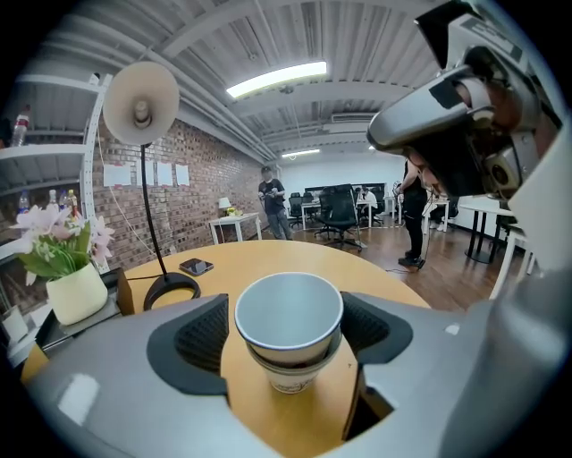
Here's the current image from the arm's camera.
- the depth at the spot at pixel (288,190)? (Unit: meters) Roughly is fine. Answer in a sentence.
- The estimated depth of the spot at pixel (288,190) from the camera is 5.0 m.
- Of the spot at pixel (332,147) and the spot at pixel (373,216), which has the smaller depth? Answer in a sentence.
- Of the two, the spot at pixel (332,147) and the spot at pixel (373,216), the one nearest the camera is the spot at pixel (373,216).
- Relative to the spot at pixel (333,277), how far back does the spot at pixel (363,129) sit? (Unit: meters) Roughly is fine. Answer in a sentence.
- The distance from the camera to the spot at pixel (363,129) exceeds that to the spot at pixel (333,277) by 2.3 m.
- In this picture, how far from the camera is the spot at pixel (328,182)? (Unit: meters) Roughly is fine. Answer in a sentence.
- Measured from the camera, the spot at pixel (328,182) is 4.6 m away.
- How far back from the lens is the spot at pixel (355,162)? (Unit: meters) Roughly is fine. Answer in a sentence.
- The spot at pixel (355,162) has a depth from the camera of 4.2 m.
